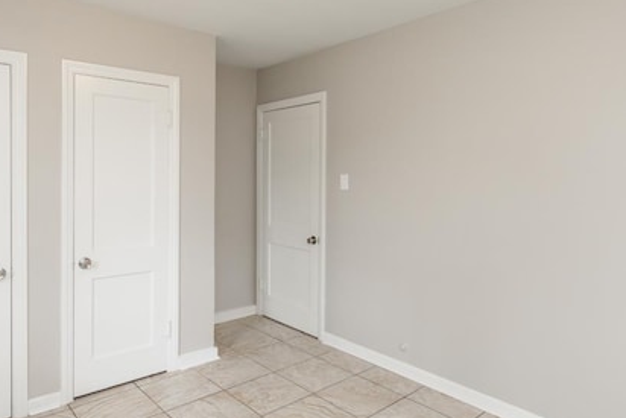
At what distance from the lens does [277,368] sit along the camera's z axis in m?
3.42

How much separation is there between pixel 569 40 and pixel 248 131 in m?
2.88

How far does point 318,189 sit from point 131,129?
1.60 metres

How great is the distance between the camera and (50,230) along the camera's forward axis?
8.94 ft

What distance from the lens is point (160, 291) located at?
3250 millimetres

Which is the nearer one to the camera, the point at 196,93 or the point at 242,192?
the point at 196,93

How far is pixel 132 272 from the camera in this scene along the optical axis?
3.11 meters

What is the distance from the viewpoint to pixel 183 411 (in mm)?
2792

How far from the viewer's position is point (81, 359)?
2909 millimetres

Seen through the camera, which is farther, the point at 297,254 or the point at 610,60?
the point at 297,254

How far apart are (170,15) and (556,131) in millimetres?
2475

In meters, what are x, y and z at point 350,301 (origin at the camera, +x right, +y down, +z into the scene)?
(0.29, 0.74, 3.73)

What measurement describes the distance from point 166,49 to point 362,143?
1597 mm

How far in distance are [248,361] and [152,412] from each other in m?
0.91

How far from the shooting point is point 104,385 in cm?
302

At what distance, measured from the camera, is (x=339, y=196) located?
3767 millimetres

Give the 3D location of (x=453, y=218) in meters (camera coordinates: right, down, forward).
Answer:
(0.91, 0.06, 3.01)

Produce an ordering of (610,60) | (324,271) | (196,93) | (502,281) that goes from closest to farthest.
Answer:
(610,60)
(502,281)
(196,93)
(324,271)

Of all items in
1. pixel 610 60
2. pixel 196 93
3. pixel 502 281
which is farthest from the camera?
pixel 196 93

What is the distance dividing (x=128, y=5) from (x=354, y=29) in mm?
1562

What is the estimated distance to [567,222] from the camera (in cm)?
252

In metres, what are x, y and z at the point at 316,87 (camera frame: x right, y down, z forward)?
(0.03, -1.05, 3.90)
